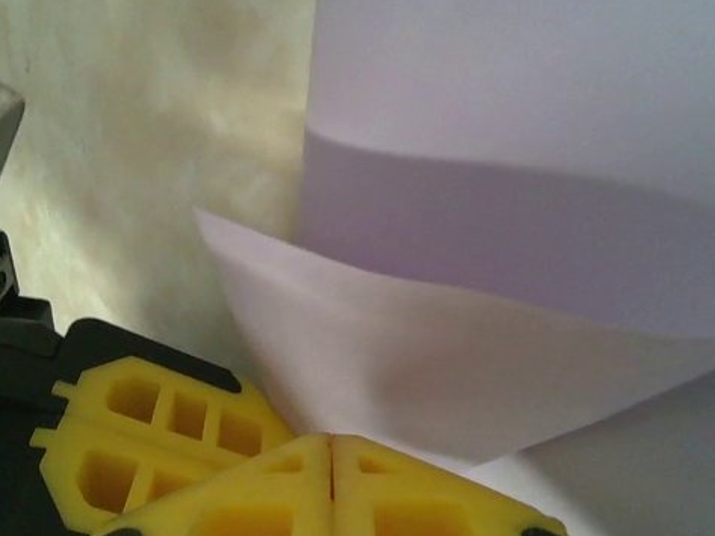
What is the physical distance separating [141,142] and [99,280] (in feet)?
0.201

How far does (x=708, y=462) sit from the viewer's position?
8.1cm

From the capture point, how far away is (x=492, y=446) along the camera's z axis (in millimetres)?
102

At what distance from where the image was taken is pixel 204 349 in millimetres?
164

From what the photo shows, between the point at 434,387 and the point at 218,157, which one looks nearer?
the point at 434,387

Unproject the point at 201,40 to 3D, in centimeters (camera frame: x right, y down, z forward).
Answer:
(-3.9, -5.7, 14.3)

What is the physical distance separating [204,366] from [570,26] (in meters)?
0.099

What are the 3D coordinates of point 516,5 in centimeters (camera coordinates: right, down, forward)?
(2.4, -3.9, 8.8)

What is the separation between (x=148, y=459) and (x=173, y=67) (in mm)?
101

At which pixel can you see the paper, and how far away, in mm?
(552, 55), 86 mm

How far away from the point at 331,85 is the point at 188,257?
7.1cm

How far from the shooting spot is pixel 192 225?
0.159 m

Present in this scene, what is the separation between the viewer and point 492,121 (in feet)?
0.309

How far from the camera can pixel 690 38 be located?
2.91 inches

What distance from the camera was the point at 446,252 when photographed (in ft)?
0.341

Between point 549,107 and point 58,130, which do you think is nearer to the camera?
point 549,107

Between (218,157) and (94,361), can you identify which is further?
(218,157)

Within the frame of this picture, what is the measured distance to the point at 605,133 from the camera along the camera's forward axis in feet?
0.271
